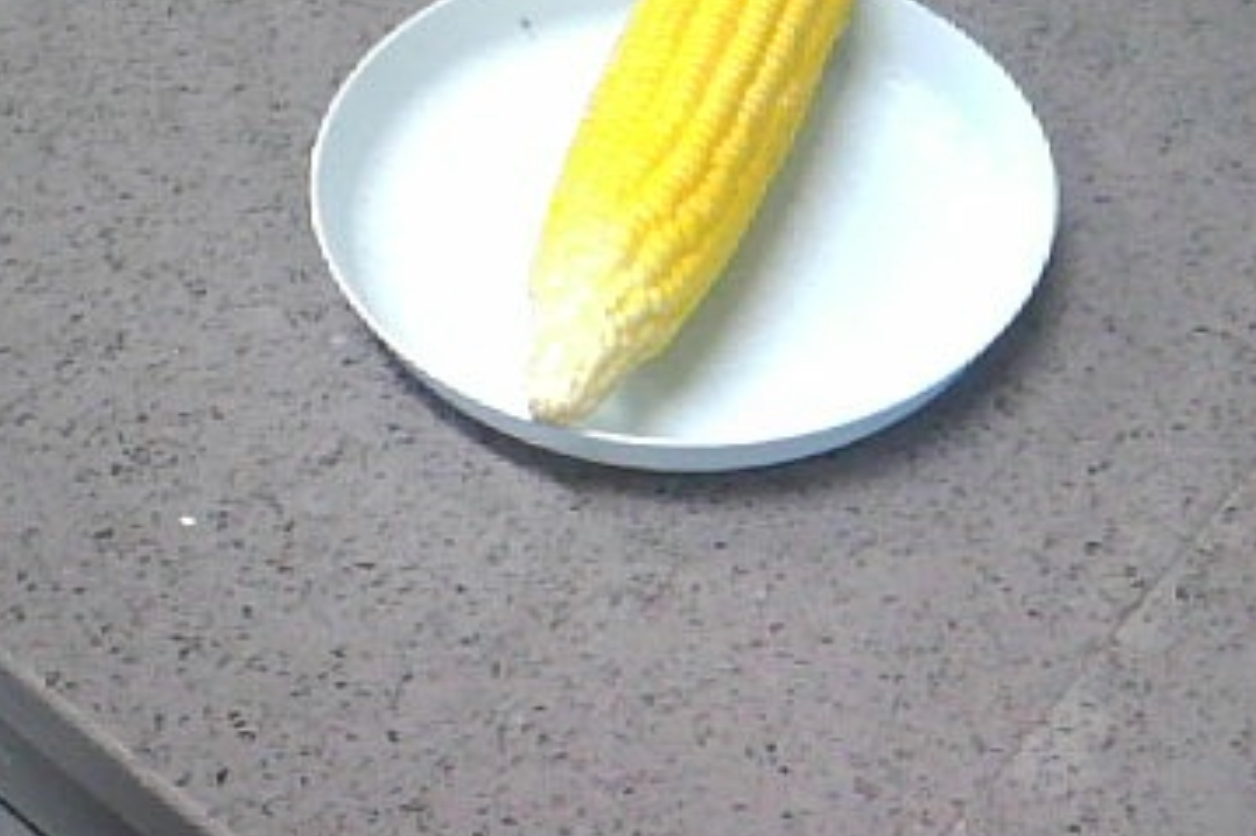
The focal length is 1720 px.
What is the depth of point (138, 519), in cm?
38.6
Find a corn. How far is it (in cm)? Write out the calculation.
Location: (708, 82)
Endpoints: (590, 109), (765, 189)
Size in pixels = √((765 − 590)² + (189 − 109)²) = 192 px
Real size ≈ 4.5 cm
Distance = focal length × real size / size in pixels = 1720 × 4.5 / 192 = 40.3 cm
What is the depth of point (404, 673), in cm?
36.5
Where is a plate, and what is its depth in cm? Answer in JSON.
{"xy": [897, 250], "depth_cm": 43.6}
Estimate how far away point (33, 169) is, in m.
0.451
